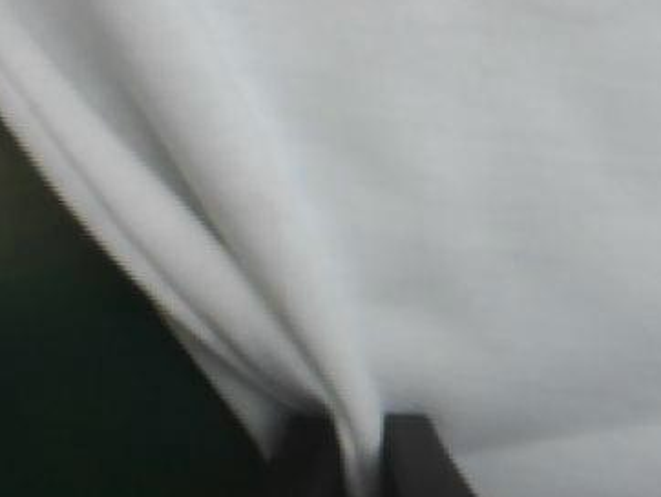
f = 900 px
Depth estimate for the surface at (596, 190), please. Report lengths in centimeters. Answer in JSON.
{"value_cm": 10.2}
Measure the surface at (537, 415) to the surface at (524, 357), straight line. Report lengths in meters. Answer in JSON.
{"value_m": 0.009}
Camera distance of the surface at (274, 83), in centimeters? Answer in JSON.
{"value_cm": 9.9}
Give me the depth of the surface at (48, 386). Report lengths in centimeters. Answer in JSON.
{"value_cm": 10.9}
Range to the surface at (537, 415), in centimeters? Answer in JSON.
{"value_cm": 10.9}
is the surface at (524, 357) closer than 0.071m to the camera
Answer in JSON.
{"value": false}
